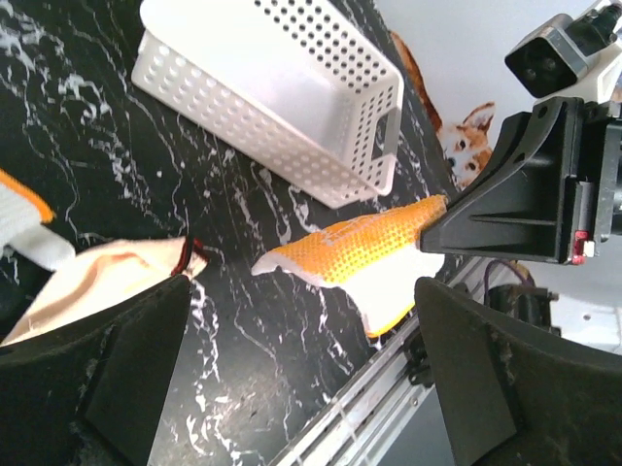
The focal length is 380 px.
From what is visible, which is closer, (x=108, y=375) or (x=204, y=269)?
(x=108, y=375)

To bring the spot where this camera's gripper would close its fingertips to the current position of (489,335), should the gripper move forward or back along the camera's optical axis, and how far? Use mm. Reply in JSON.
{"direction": "back", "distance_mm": 59}

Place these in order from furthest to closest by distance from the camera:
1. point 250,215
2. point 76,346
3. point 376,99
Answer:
point 376,99, point 250,215, point 76,346

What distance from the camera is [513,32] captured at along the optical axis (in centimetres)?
63.9

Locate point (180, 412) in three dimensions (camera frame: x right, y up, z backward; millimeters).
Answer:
(-103, -147, -316)

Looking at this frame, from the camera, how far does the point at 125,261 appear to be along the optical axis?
0.967 ft

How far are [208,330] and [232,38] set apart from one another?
33.8 centimetres

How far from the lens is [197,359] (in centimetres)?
33.6

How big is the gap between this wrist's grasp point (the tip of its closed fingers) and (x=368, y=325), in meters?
0.119

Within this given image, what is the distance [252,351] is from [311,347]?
0.074m

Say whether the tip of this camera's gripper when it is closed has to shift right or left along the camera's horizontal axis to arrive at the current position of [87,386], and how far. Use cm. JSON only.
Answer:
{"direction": "left", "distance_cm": 4.6}

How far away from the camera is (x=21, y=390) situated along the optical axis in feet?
0.205

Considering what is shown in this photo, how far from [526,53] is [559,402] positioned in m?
0.264

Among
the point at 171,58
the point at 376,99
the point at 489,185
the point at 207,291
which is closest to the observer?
the point at 489,185

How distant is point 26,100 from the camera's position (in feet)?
0.994

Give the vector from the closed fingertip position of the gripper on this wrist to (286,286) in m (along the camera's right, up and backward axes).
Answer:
(-0.018, -0.036, -0.266)

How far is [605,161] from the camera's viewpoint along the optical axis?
8.33 inches

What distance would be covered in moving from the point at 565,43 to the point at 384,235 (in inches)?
6.45

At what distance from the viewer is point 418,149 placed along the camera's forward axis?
2.176 feet

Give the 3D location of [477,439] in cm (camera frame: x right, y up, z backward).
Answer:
(4.4, -5.2, -9.6)

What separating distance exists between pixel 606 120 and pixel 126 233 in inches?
13.67

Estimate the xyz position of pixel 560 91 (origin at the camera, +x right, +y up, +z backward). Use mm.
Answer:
(172, 97, -252)

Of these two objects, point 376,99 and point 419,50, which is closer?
point 376,99

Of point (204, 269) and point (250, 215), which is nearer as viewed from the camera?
point (204, 269)

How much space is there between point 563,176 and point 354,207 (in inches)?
12.08

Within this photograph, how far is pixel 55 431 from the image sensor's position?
0.233ft

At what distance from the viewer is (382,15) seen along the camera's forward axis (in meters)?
0.773
